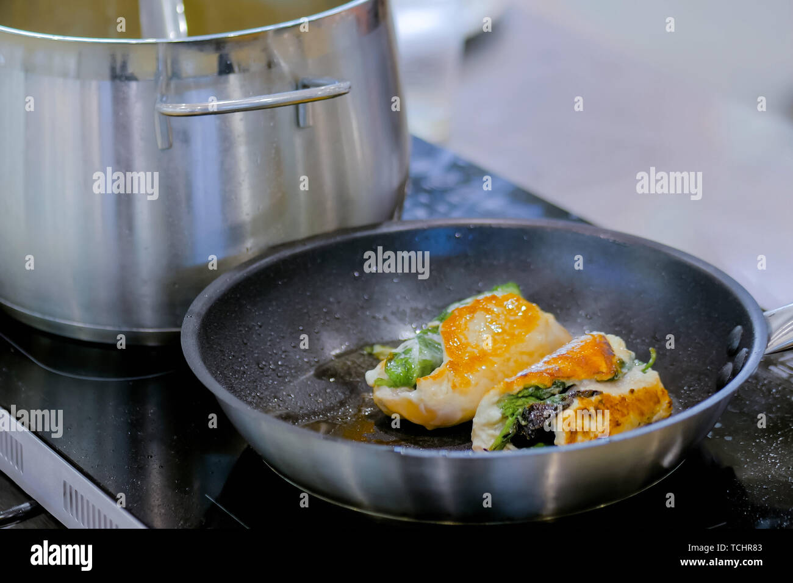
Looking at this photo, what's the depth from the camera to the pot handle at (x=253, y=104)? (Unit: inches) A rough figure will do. about 27 in
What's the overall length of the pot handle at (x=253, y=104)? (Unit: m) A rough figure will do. about 0.10 m
